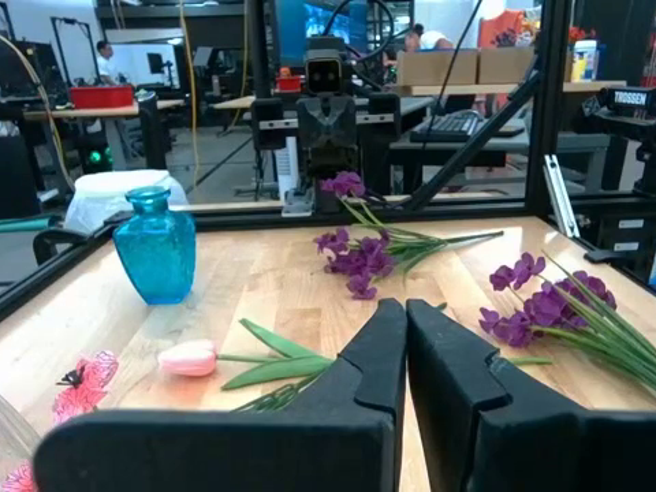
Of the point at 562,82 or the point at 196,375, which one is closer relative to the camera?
the point at 196,375

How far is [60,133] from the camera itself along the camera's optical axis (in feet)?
14.29

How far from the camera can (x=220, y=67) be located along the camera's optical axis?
5007mm

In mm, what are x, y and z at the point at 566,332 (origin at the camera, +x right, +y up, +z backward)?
(206, -75, -364)

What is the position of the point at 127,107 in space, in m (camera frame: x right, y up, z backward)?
(-1.775, 1.238, -4.095)

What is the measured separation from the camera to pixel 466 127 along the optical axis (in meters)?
1.18

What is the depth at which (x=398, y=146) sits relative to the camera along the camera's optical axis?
112.7cm

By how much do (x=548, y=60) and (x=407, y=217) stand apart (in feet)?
1.07

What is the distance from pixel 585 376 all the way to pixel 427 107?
1237mm

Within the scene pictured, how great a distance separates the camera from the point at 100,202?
2.31 m

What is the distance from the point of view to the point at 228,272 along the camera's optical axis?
1.954ft

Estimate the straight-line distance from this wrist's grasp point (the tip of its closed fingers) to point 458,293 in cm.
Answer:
41.6

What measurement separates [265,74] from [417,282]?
963 mm

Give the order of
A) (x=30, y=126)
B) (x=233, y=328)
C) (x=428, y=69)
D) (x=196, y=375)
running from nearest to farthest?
(x=196, y=375)
(x=233, y=328)
(x=428, y=69)
(x=30, y=126)

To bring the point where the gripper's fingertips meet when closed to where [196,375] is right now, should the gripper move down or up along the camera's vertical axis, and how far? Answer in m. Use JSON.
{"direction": "down", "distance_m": 0.092}

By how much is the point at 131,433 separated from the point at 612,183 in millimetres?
3313

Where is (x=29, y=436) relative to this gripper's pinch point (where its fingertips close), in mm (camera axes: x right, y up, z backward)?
(-190, -89, -157)

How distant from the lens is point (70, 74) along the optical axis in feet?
15.54

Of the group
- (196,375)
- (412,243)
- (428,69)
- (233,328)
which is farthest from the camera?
(428,69)

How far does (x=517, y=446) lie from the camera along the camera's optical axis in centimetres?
4.7

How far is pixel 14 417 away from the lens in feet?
0.86

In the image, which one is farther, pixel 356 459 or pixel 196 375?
pixel 196 375

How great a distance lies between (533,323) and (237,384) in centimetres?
26.6

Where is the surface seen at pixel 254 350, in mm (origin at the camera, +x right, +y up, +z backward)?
(-68, -98, -422)

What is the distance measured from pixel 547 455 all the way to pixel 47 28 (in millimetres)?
5855

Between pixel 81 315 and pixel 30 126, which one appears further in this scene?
pixel 30 126

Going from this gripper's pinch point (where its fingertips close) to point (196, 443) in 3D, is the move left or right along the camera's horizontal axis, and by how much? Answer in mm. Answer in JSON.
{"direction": "left", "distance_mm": 29}
